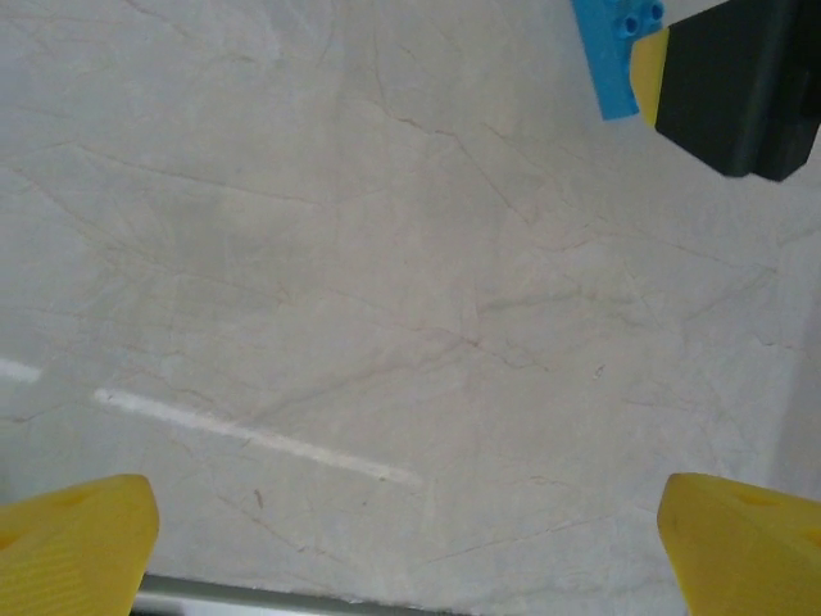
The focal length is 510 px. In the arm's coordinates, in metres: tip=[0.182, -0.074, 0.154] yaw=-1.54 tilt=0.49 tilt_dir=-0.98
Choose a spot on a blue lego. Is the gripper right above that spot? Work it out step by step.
Blue lego: pixel (616, 53)
Where the gripper would land: (270, 333)
Offset right in the image ≈ 0.160 m
Offset up in the image ≈ 0.122 m
Image right, in the arm's axes = (cos(yaw), sin(yaw)) = (cos(-1.54), sin(-1.54)) = (0.031, -1.000)
Image up, in the arm's axes = (-sin(yaw), cos(yaw)) = (1.000, 0.031)
Move = offset right × image right + offset up × image up = 0.160 × (0.031, -1.000) + 0.122 × (1.000, 0.031) = (0.127, -0.156) m
New position = tip + move = (0.182, -0.074) + (0.127, -0.156) = (0.309, -0.230) m
Length of the move = √(0.127² + (-0.156)²) = 0.201 m
Lined up (within 0.02 m)? 0.201 ≥ 0.02, so no
